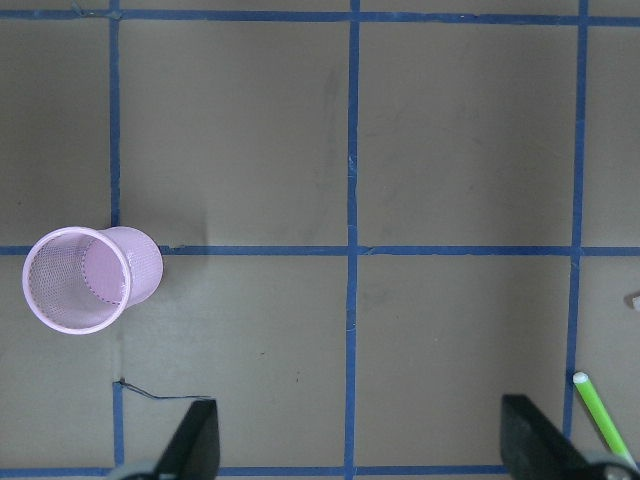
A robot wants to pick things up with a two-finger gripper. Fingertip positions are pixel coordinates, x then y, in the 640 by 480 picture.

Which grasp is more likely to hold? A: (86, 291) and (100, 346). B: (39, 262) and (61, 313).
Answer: A

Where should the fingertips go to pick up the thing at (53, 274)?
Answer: [[100, 295], [115, 341]]

